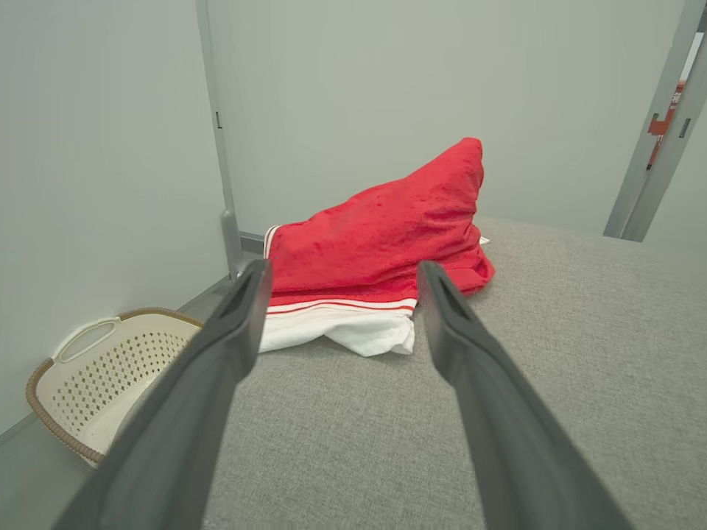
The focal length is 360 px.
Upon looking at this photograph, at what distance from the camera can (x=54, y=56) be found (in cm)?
43.1

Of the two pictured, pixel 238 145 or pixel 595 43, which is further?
pixel 238 145

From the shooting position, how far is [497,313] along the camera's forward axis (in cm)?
32.8

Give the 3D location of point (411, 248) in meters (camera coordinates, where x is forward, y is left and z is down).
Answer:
(0.327, -0.052, -0.015)

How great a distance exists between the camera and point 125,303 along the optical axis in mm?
631

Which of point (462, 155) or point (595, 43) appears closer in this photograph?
point (462, 155)

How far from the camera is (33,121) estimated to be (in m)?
0.43

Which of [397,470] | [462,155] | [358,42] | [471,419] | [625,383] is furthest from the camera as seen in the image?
[358,42]

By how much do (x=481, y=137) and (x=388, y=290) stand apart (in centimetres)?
56.8

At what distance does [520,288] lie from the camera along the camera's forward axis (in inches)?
14.19

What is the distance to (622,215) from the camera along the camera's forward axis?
2.414ft

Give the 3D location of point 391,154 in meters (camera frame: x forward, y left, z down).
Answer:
(0.832, -0.088, -0.258)

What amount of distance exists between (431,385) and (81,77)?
0.60 m

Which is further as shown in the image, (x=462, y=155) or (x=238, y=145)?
(x=238, y=145)

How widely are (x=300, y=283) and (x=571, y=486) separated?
292 millimetres

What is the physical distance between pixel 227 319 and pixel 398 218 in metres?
0.26

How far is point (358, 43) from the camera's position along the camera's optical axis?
74.7 centimetres

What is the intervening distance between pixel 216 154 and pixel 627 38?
0.79m

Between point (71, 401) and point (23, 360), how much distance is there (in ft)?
0.34

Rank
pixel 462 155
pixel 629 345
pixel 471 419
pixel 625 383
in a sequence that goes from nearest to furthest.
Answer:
pixel 471 419 → pixel 625 383 → pixel 629 345 → pixel 462 155

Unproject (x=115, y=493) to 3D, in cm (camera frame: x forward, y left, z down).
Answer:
(5.0, 3.4, 3.3)

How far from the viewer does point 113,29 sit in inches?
19.29

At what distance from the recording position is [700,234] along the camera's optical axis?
2.311ft
